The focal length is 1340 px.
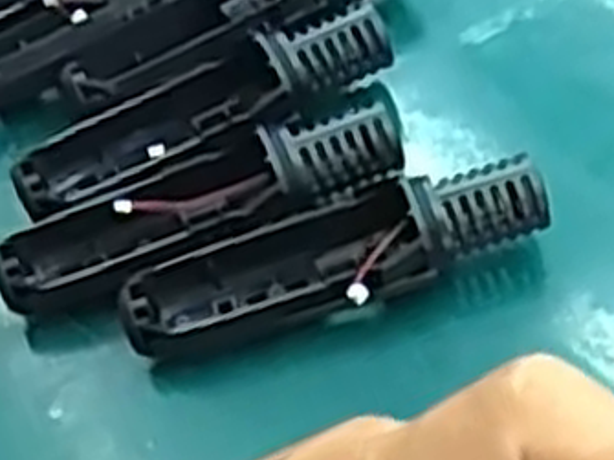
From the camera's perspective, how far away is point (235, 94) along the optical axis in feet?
1.382

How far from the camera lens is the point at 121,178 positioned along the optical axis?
1.355 feet

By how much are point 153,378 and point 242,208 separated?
0.182ft

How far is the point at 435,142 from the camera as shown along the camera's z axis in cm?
42.8

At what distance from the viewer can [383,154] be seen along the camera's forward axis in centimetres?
40.1

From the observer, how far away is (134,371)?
396 mm

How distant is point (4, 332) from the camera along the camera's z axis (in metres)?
0.402

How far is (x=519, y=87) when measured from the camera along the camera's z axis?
0.433 metres

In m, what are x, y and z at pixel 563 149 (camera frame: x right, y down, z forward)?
(0.080, -0.025, 0.412)

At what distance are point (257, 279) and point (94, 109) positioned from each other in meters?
0.081

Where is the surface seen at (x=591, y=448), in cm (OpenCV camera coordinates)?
(4.6, 3.5, 21.3)

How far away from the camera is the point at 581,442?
8.39 inches

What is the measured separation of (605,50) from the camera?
434 mm

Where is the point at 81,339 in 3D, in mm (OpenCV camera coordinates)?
(-66, 32, 402)
